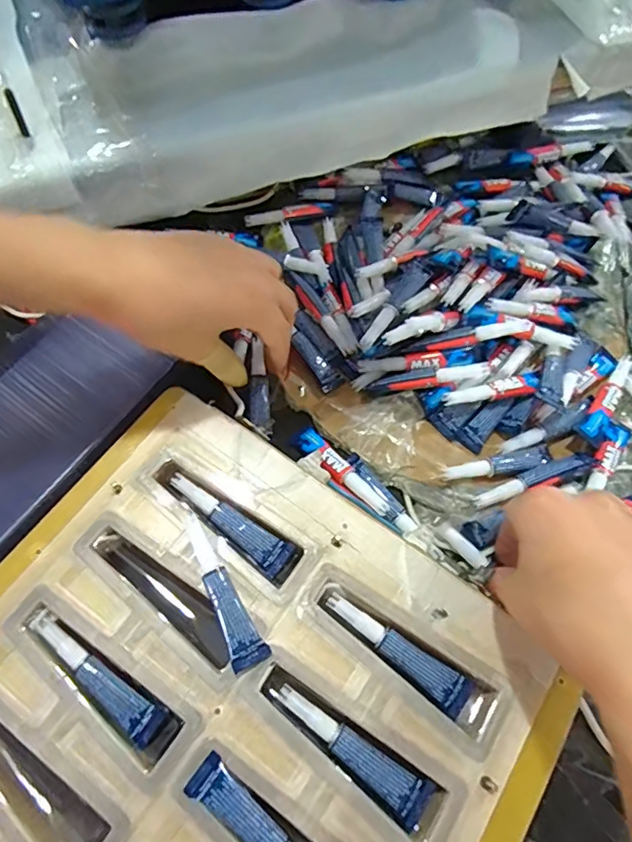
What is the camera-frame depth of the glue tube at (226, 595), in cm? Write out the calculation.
Edge pixels: (187, 515), (260, 662)
Real size across the line of sight ≈ 8.4 cm
Size in the image = sqrt((260 - 187)^2 + (662 - 515)^2) = 164 px
Focal length ≈ 520 px
Depth = focal length * real size / size in the image = 520 * 8.4 / 164 = 26.6 cm
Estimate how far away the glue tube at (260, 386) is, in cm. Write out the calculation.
Edge pixels: (254, 336), (261, 432)
Real size across the line of sight ≈ 6.7 cm
Size in the image = sqrt((261 - 254)^2 + (432 - 336)^2) = 96 px
Depth = focal length * real size / size in the image = 520 * 6.7 / 96 = 36.3 cm
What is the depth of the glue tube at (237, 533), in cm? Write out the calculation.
Edge pixels: (168, 484), (293, 567)
Real size across the line of sight ≈ 8.4 cm
Size in the image = sqrt((293 - 168)^2 + (567 - 484)^2) = 150 px
Depth = focal length * real size / size in the image = 520 * 8.4 / 150 = 29.1 cm
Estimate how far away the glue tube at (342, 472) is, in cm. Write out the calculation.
Edge pixels: (298, 434), (385, 516)
Real size across the line of sight ≈ 7.5 cm
Size in the image = sqrt((385 - 298)^2 + (516 - 434)^2) = 120 px
Depth = focal length * real size / size in the image = 520 * 7.5 / 120 = 32.5 cm
